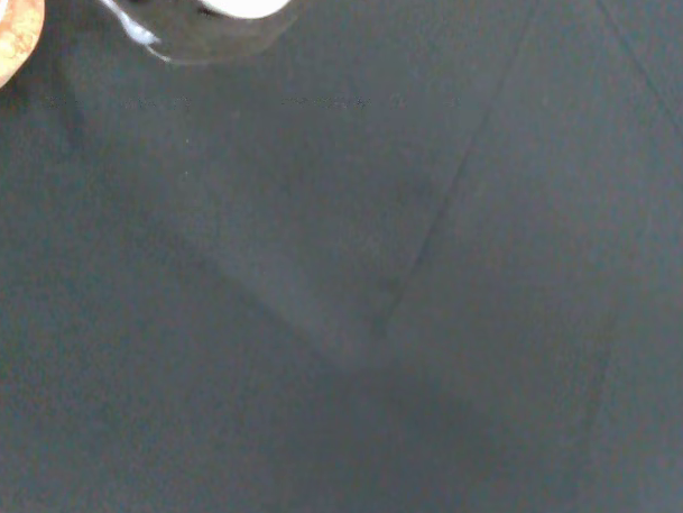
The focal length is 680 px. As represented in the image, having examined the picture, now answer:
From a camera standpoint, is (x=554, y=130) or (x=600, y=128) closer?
(x=554, y=130)

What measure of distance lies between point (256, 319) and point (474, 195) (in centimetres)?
19.7

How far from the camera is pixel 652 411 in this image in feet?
1.95

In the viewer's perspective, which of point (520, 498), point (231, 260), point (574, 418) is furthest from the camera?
point (574, 418)

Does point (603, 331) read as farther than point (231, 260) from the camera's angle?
Yes

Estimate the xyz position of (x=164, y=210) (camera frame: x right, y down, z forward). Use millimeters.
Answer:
(-84, -22, 326)

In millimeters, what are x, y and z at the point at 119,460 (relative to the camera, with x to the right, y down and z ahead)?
(-97, 90, 302)

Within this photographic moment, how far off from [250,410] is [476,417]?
174mm

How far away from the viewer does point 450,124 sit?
0.47 meters

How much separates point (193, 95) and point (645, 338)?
0.45 meters

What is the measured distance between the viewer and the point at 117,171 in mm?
314

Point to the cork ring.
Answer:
[5, 35]

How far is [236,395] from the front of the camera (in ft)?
1.12

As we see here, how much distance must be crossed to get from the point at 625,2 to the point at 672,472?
424 mm

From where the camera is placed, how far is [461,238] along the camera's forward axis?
1.513 ft

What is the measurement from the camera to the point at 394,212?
0.42 m

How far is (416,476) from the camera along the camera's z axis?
1.357ft

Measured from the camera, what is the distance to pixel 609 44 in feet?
2.00
